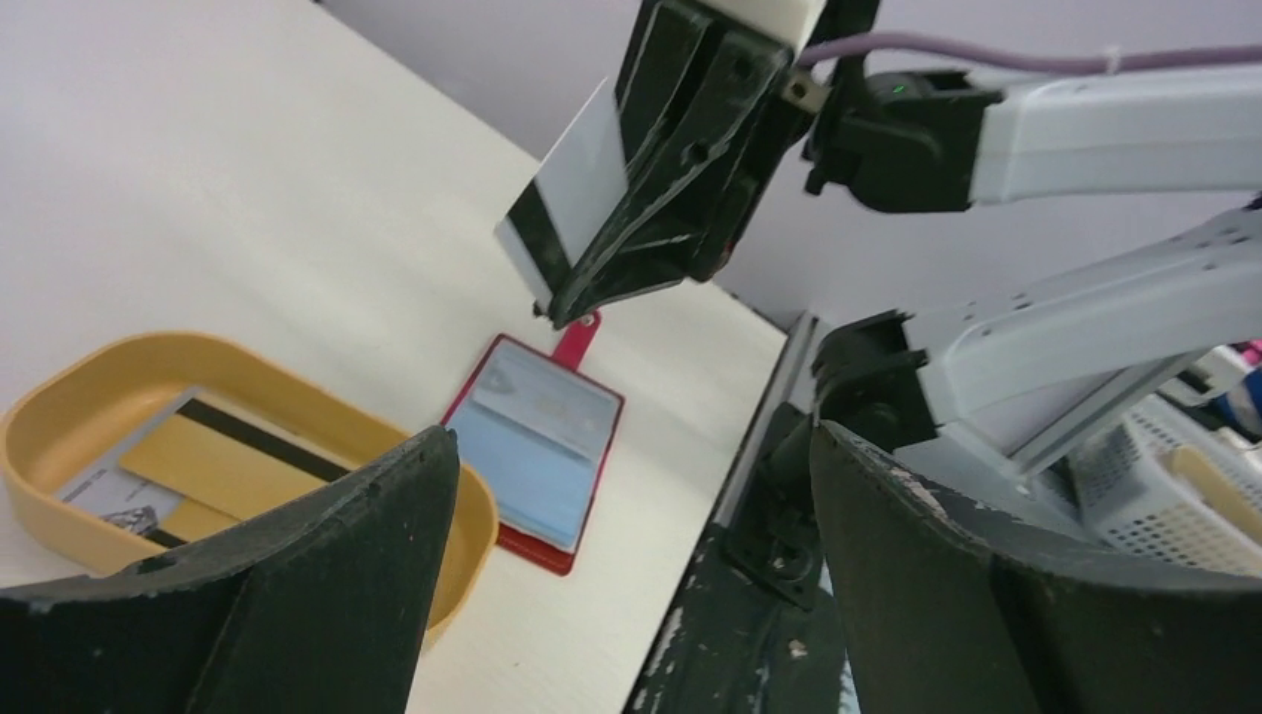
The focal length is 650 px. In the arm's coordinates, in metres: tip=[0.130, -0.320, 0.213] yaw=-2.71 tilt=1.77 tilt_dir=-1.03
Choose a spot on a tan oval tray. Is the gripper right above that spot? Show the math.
Tan oval tray: at (151, 350)
Where the gripper would land: below the image
Offset right in the image ≈ -0.169 m
Offset up in the image ≈ 0.127 m
Image right, in the arm's axes = (cos(yaw), sin(yaw)) = (cos(-2.71), sin(-2.71)) = (-0.908, -0.418)
Image up, in the arm's axes = (-sin(yaw), cos(yaw)) = (0.418, -0.908)
Move = offset right × image right + offset up × image up = -0.169 × (-0.908, -0.418) + 0.127 × (0.418, -0.908) = (0.207, -0.045) m
Target = tip + move = (0.130, -0.320) + (0.207, -0.045) = (0.337, -0.365) m
Length of the move = √(0.207² + (-0.045)²) = 0.212 m
Lined up (within 0.02 m)? 0.212 ≥ 0.02, so no
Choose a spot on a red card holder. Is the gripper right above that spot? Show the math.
Red card holder: at (537, 448)
Where the gripper would land: below the image
Offset right in the image ≈ 0.025 m
Offset up in the image ≈ 0.174 m
Image right, in the arm's axes = (cos(yaw), sin(yaw)) = (cos(-2.71), sin(-2.71)) = (-0.908, -0.418)
Image up, in the arm's axes = (-sin(yaw), cos(yaw)) = (0.418, -0.908)
Move = offset right × image right + offset up × image up = 0.025 × (-0.908, -0.418) + 0.174 × (0.418, -0.908) = (0.050, -0.168) m
Target = tip + move = (0.130, -0.320) + (0.050, -0.168) = (0.180, -0.488) m
Length of the move = √(0.050² + (-0.168)²) = 0.175 m
Lined up (within 0.02 m)? 0.175 ≥ 0.02, so no
